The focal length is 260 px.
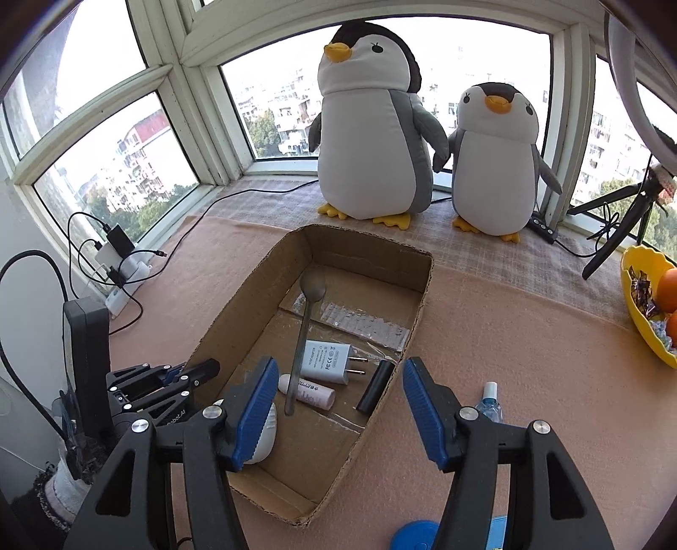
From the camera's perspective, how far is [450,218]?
0.358m

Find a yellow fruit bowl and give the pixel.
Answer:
[639, 305]

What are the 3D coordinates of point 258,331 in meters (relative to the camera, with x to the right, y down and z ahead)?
(-0.092, 0.041, 0.286)

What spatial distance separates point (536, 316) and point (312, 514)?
11.45 inches

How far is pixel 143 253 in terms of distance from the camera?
433mm

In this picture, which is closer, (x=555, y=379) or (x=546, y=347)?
(x=555, y=379)

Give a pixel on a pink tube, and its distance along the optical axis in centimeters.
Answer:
[311, 391], 21.8 centimeters

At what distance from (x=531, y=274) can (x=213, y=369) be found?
386 millimetres

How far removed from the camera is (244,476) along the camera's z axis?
0.168 meters

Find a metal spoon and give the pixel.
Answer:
[305,334]

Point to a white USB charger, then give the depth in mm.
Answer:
[326, 360], 232 mm

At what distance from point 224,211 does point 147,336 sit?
30.5cm

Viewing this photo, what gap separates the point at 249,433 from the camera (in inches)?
2.91

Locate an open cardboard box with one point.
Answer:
(420, 291)

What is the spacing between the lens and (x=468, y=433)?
0.065 metres

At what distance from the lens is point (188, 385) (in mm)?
180

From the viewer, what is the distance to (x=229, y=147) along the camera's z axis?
1.717 ft

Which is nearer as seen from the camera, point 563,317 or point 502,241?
point 563,317

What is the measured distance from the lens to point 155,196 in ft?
1.566

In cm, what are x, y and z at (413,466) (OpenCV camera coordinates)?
(6.3, 14.7, 18.2)

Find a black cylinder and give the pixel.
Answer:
(375, 387)

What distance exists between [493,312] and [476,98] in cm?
24.7

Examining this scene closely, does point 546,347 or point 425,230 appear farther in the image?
point 425,230
